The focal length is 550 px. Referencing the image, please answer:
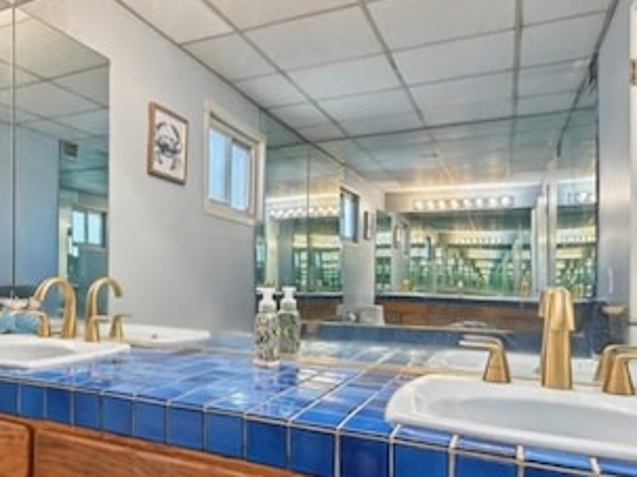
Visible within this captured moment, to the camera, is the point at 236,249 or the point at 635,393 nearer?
the point at 635,393

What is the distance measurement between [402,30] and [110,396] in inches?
48.0

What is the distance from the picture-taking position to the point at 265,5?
1710 millimetres

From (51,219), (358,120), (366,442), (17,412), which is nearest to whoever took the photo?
(366,442)

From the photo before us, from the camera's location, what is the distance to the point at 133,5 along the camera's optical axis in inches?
74.0

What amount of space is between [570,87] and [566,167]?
187 millimetres

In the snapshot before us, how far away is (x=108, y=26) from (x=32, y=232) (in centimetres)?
84

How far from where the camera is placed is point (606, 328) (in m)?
1.43

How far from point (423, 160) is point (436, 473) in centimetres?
90

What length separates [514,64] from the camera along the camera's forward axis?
1.53m

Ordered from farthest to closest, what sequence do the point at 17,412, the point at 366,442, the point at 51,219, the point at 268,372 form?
the point at 51,219 → the point at 268,372 → the point at 17,412 → the point at 366,442

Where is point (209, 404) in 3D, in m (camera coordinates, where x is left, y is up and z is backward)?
(0.21, -0.31, -0.98)

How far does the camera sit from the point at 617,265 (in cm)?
144

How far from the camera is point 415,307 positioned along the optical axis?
1.54 metres

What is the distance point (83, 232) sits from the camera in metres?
1.93

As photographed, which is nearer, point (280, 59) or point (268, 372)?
point (268, 372)

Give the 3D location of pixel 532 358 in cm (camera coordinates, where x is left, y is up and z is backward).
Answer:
(-47, -28, -142)

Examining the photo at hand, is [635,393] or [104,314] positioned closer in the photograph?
[635,393]

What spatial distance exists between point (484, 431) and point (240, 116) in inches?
48.2

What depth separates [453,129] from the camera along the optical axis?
5.08 ft

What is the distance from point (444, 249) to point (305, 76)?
2.11 feet

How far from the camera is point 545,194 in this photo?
148cm

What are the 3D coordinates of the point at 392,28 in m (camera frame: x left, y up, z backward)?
(-0.17, 0.56, -1.61)
